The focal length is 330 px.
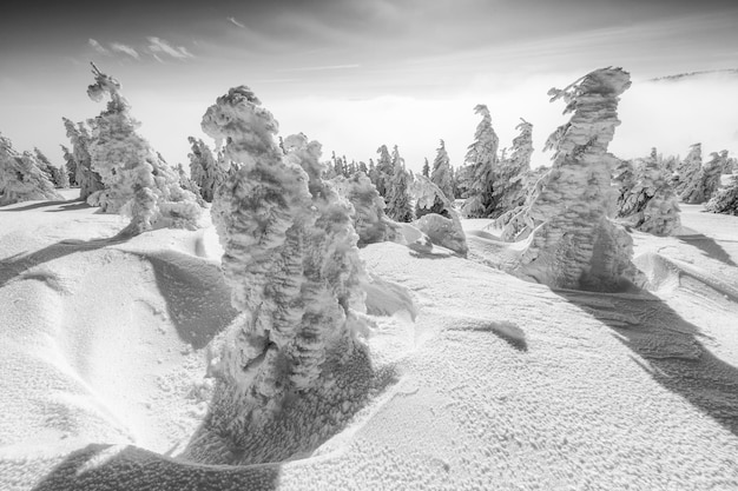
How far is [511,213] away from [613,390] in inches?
699

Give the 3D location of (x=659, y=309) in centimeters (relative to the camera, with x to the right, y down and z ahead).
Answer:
(1036, 227, 1164)

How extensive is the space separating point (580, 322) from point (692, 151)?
178 ft

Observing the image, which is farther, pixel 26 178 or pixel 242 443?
pixel 26 178

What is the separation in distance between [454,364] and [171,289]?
11837 millimetres

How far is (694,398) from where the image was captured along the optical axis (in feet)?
23.2

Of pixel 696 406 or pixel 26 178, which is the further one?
pixel 26 178

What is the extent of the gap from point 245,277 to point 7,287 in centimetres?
1034

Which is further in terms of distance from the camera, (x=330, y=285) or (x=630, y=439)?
(x=330, y=285)

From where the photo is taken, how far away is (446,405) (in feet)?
20.9

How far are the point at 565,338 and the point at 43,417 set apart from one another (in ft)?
41.6

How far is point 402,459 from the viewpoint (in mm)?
5438

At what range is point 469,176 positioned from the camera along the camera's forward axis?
37.6 m

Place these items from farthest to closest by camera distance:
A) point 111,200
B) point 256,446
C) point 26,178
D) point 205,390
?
point 26,178
point 111,200
point 205,390
point 256,446

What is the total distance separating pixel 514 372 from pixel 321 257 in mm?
5419

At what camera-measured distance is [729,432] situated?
20.2 ft

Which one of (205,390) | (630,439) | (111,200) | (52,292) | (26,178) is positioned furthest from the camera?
(26,178)

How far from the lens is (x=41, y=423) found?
6820 millimetres

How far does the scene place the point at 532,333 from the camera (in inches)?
359

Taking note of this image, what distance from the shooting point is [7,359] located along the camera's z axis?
8.51 metres

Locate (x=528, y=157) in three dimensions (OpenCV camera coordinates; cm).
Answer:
(1666, -922, 3406)

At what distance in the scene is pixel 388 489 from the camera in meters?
5.00

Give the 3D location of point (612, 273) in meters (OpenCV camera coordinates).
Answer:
(10.56, 1.23, 14.16)
